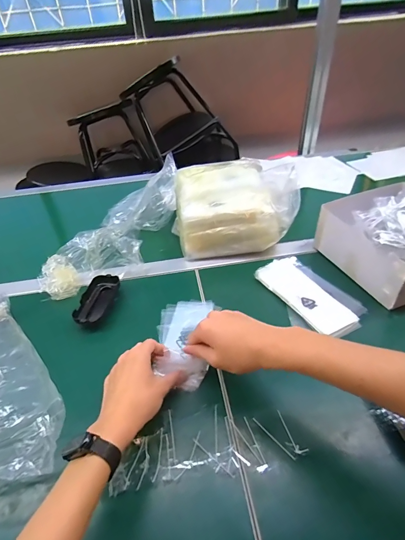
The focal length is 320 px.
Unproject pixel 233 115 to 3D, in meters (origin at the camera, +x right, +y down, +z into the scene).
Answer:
(0.191, -0.946, 1.965)

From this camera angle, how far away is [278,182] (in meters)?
0.627

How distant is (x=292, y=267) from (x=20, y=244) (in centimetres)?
239.2

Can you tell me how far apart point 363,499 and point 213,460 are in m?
0.174

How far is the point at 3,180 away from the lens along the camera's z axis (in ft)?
7.622

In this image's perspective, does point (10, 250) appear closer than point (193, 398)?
No

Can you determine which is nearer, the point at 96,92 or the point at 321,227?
the point at 321,227

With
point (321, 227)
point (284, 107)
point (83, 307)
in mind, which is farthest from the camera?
point (284, 107)

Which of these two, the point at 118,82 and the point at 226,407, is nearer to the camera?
the point at 226,407

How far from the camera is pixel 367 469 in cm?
37.7

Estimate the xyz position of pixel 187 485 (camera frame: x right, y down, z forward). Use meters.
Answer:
(-0.017, 0.242, 0.355)

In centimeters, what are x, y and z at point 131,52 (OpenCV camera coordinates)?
(-49.7, -152.3, 224.3)

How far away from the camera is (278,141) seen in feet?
6.431

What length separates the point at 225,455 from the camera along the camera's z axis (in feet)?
1.219

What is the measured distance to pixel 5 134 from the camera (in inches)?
90.63

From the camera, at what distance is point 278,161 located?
98.8cm

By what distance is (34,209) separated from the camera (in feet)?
7.797

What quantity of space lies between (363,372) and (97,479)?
10.18 inches

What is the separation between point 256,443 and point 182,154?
5.415 feet

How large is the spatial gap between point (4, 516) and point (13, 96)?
8.754ft

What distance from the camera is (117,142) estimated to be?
162.2 cm

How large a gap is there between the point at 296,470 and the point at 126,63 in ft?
8.784

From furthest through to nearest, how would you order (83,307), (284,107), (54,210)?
(54,210)
(284,107)
(83,307)
